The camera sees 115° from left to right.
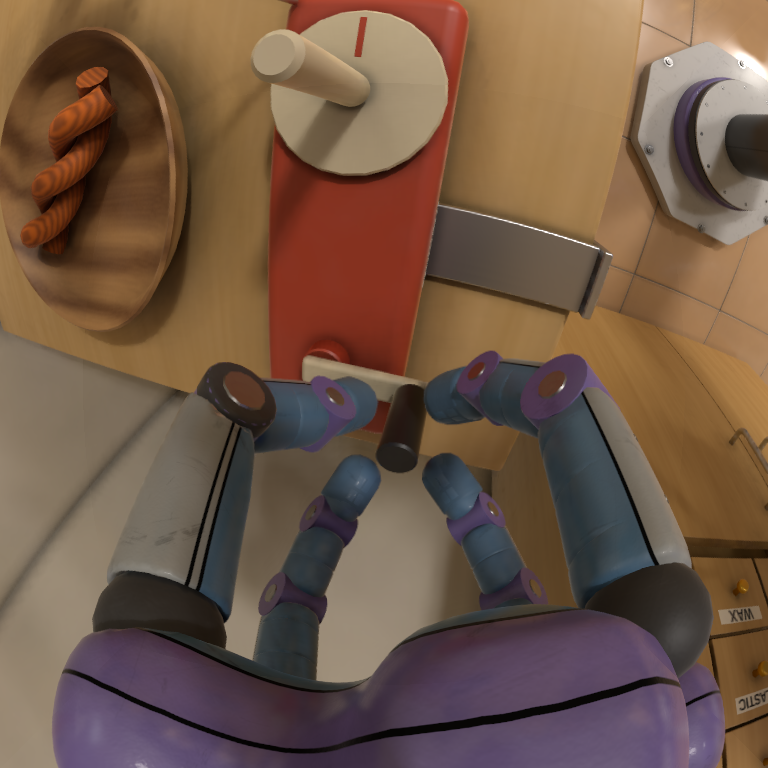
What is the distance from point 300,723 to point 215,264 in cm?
25.1

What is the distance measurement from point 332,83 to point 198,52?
14.9 centimetres

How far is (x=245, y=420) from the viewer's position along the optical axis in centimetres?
8.7

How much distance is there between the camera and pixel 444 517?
67.5 centimetres

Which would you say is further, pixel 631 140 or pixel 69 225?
pixel 631 140

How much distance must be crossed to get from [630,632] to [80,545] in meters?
0.763

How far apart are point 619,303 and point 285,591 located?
1.058m

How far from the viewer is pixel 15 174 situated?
18.3 centimetres

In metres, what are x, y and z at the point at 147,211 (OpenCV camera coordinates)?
(-0.161, -0.118, 0.208)

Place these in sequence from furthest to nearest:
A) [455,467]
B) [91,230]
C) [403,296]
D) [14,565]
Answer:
[14,565]
[91,230]
[403,296]
[455,467]

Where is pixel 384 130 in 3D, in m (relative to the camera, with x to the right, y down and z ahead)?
(0.000, -0.107, 0.137)

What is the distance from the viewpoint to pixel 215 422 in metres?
0.079

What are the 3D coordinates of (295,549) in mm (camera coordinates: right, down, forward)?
(-38, 70, 149)

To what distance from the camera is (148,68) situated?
0.416 ft

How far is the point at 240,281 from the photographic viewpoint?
9.15 inches

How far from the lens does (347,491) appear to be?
0.164 m

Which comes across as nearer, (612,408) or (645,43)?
(612,408)

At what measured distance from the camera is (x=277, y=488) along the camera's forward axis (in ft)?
2.223

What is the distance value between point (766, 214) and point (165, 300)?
128.6cm

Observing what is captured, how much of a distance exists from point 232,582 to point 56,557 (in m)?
0.718

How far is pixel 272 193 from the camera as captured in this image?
169 mm

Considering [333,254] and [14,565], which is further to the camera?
[14,565]

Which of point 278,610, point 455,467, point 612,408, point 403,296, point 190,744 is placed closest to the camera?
point 190,744
